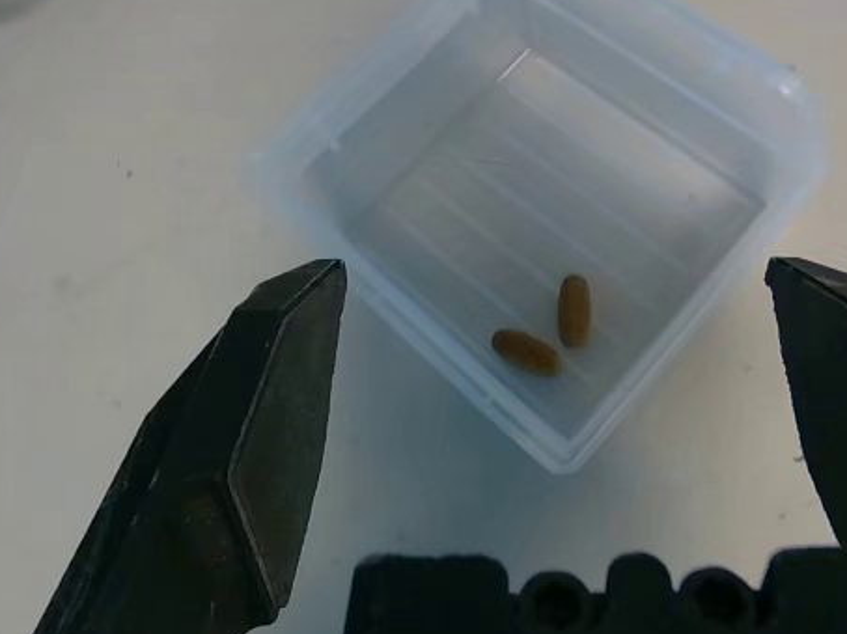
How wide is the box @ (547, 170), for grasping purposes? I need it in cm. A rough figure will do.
11 cm.
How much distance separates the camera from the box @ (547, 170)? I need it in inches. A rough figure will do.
8 in.
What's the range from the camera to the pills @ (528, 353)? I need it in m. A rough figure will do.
0.18 m.
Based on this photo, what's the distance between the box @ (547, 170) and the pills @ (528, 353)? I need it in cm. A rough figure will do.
5 cm.
